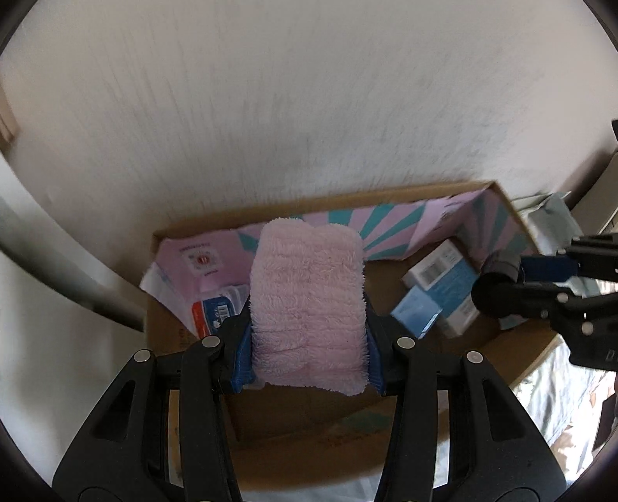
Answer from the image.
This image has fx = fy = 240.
The scene depth at the surface at (417, 75) is 9cm.
Relative to the camera, the surface at (261, 85) is deeper than the surface at (219, 380) by 3cm.
Comparing the surface at (271, 49) and the surface at (180, 180), the more distant object is the surface at (180, 180).
The camera sees the surface at (257, 299) at a depth of 9cm.
